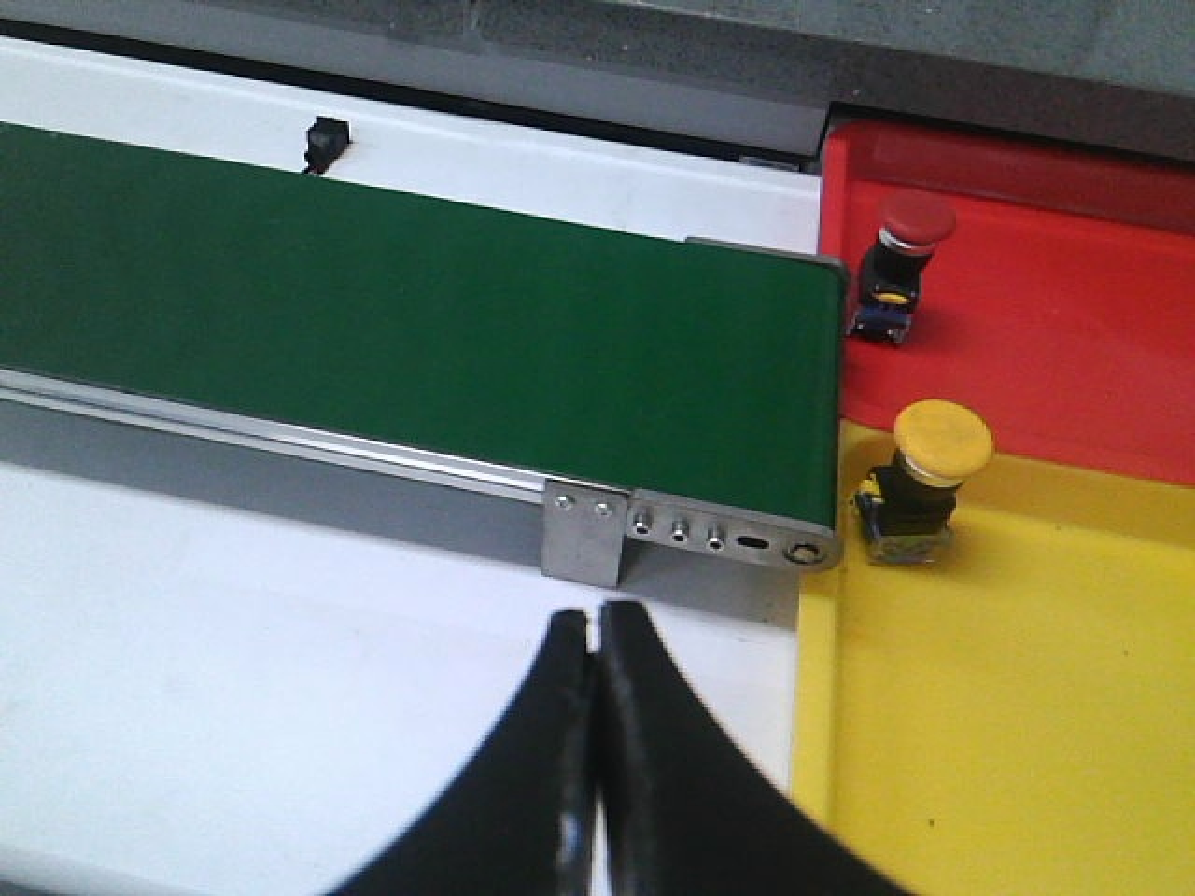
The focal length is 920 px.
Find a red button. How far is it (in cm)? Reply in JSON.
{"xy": [915, 215], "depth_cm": 44.7}
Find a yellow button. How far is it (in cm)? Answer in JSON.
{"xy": [943, 439], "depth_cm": 35.9}
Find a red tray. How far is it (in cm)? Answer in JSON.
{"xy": [1055, 316], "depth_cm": 51.8}
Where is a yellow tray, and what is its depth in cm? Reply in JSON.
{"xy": [998, 695], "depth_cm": 37.3}
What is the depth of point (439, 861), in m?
0.064
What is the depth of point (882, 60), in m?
0.523
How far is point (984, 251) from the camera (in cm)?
55.2
